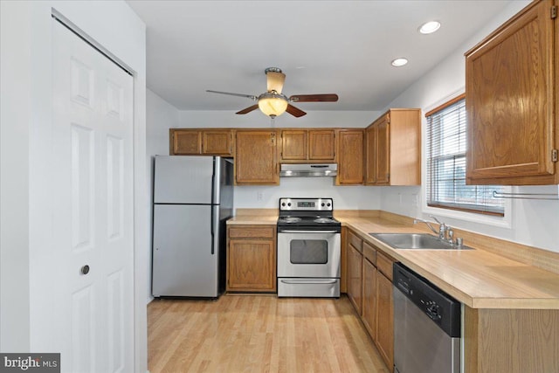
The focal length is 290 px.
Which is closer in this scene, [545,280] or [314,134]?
[545,280]

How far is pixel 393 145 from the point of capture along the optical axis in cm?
295

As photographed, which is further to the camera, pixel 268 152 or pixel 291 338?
pixel 268 152

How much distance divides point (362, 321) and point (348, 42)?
251cm

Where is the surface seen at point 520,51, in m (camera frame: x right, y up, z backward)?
(1.08, 0.60, -1.29)

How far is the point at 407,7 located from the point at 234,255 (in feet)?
9.94

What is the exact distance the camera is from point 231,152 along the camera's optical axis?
402cm

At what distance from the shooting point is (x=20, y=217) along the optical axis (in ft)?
3.59

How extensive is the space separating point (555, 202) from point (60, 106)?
96.8 inches

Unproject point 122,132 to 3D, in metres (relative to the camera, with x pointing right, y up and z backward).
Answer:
(-0.96, 0.33, -1.76)

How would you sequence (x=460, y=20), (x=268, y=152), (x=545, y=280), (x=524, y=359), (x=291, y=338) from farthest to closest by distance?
(x=268, y=152) → (x=291, y=338) → (x=460, y=20) → (x=545, y=280) → (x=524, y=359)

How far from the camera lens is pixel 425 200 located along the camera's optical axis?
284 cm

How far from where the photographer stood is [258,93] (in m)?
3.47

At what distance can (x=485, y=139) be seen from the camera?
151 cm

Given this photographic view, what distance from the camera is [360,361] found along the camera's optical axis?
7.41 ft

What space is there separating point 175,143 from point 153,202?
0.97m

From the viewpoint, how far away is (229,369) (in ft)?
7.10

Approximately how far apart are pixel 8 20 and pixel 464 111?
9.01 feet

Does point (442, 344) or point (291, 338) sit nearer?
point (442, 344)

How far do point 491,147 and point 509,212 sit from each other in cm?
60

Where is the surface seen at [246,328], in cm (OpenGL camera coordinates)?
(-31, -137, -277)

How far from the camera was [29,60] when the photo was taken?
110cm

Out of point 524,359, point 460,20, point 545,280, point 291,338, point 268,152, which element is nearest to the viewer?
point 524,359
